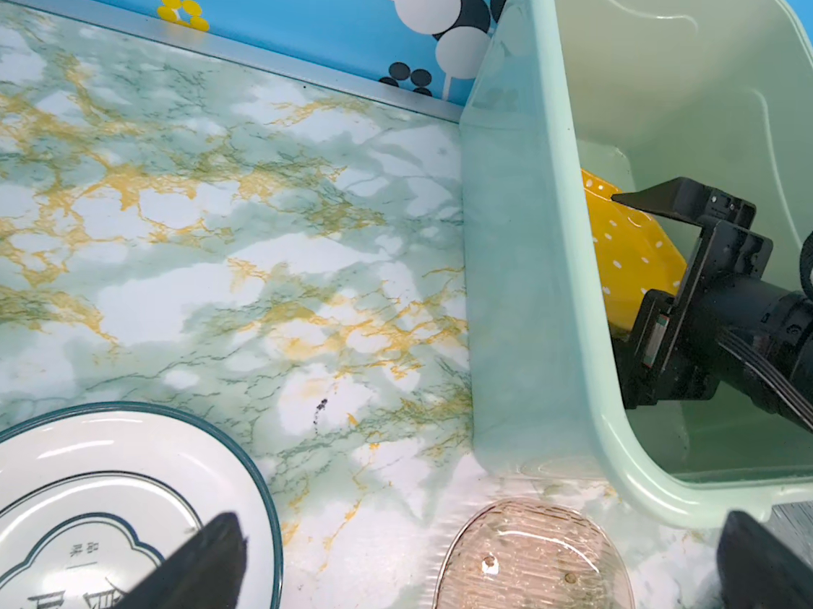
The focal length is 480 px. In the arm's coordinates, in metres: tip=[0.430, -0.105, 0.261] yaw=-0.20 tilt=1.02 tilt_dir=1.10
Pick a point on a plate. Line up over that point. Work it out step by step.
Plate: pixel (8, 555)
Where the gripper would land: (316, 541)
Offset right in the picture ≈ -0.146 m
Offset up in the picture ≈ -0.004 m
Picture right, in the arm's axes = (cos(yaw), sin(yaw)) = (cos(-0.20), sin(-0.20)) = (0.980, -0.199)
Picture up, in the arm's axes = (-sin(yaw), cos(yaw)) = (0.199, 0.980)
Move = offset right × picture right + offset up × picture up = -0.146 × (0.980, -0.199) + (-0.004) × (0.199, 0.980) = (-0.144, 0.025) m
Target = tip + move = (0.430, -0.105) + (-0.144, 0.025) = (0.286, -0.080) m
Distance to move = √((-0.144)² + 0.025²) = 0.146 m
Lined up already (within 0.02 m)? 0.146 ≥ 0.02, so no
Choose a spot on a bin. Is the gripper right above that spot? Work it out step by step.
Bin: pixel (648, 74)
Where the gripper would land: (316, 541)
Offset right in the picture ≈ 0.235 m
Offset up in the picture ≈ 0.355 m
Picture right, in the arm's axes = (cos(yaw), sin(yaw)) = (cos(-0.20), sin(-0.20)) = (0.980, -0.199)
Picture up, in the arm's axes = (-sin(yaw), cos(yaw)) = (0.199, 0.980)
Move = offset right × picture right + offset up × picture up = 0.235 × (0.980, -0.199) + 0.355 × (0.199, 0.980) = (0.301, 0.301) m
Target = tip + move = (0.430, -0.105) + (0.301, 0.301) = (0.731, 0.196) m
Distance to move = √(0.301² + 0.301²) = 0.426 m
Lined up (within 0.02 m)? 0.426 ≥ 0.02, so no
